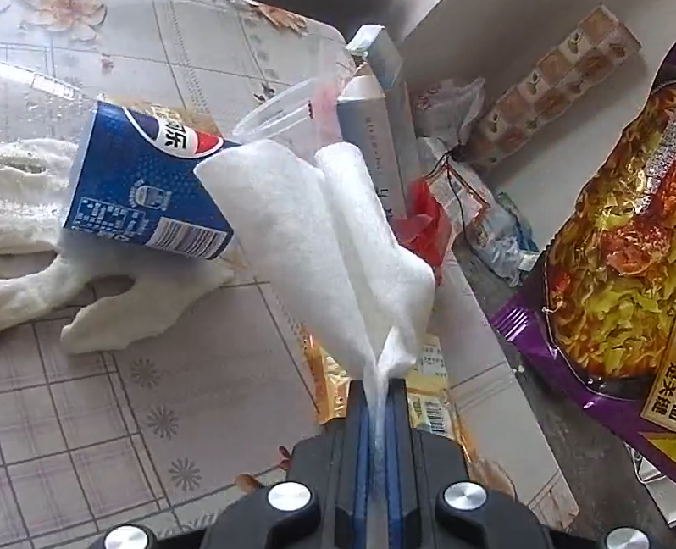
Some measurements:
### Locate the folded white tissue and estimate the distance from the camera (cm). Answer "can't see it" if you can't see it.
(324, 230), 13.6cm

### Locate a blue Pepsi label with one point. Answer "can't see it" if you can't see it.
(139, 182)

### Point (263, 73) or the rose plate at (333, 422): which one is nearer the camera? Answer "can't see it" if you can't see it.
can't see it

